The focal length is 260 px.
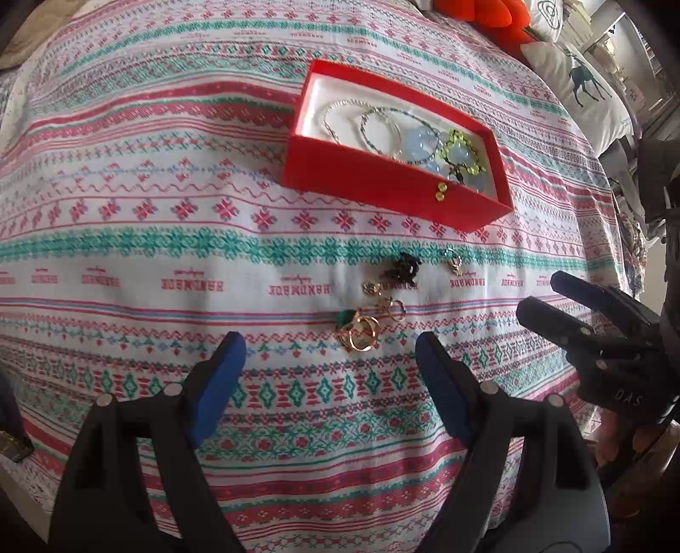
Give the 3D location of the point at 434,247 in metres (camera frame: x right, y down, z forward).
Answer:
(0.087, -0.017, 0.202)

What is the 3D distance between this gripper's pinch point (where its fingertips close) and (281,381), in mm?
47

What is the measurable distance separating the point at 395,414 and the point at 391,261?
11.0cm

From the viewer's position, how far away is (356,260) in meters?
0.182

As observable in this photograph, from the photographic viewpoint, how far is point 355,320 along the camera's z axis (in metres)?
0.162

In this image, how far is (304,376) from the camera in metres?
0.152

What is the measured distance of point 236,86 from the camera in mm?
178

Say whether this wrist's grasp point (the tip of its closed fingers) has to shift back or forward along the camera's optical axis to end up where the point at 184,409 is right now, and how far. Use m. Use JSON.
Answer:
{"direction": "back", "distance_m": 0.067}

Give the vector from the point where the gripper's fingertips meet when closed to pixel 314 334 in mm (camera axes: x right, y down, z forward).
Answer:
(-9, 7, 32)

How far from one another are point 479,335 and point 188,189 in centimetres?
25.2

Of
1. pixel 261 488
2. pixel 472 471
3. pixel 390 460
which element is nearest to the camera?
pixel 472 471

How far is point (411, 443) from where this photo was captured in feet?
0.484

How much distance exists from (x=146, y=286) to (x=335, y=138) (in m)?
0.156

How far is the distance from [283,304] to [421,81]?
1.040 feet

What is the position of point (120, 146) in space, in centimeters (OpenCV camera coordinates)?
(-16.5, -9.6, 14.0)

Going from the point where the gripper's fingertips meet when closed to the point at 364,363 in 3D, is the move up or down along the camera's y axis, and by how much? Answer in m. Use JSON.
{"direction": "down", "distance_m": 0.028}

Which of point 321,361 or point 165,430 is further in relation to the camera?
point 321,361

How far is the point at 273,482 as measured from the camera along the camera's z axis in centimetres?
12.1

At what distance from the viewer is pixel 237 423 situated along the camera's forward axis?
0.128 meters

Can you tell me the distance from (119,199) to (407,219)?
0.218 m

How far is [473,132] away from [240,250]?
0.764 feet

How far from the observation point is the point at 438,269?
19.9 cm

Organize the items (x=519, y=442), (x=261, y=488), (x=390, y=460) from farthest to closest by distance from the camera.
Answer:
1. (x=519, y=442)
2. (x=390, y=460)
3. (x=261, y=488)

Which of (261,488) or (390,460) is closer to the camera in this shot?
(261,488)

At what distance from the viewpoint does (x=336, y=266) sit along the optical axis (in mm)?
178

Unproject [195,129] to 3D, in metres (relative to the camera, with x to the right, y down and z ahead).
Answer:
(-0.102, -0.106, 0.161)

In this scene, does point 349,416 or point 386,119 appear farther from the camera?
point 386,119
